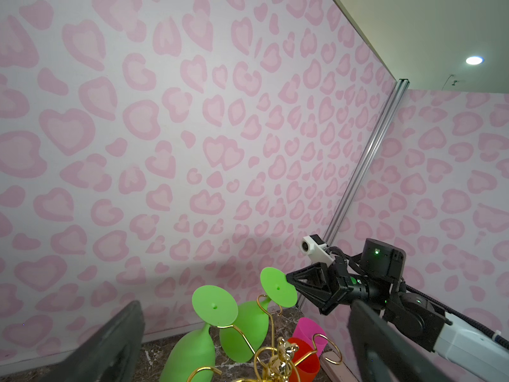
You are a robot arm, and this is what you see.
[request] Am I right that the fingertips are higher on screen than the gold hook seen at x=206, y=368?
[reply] yes
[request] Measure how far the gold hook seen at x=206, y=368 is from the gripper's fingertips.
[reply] 12.4 in
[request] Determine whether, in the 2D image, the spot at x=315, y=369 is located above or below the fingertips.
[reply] below
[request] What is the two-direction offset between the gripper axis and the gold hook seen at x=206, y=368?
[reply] 2.2 in to the left, 11.3 in down
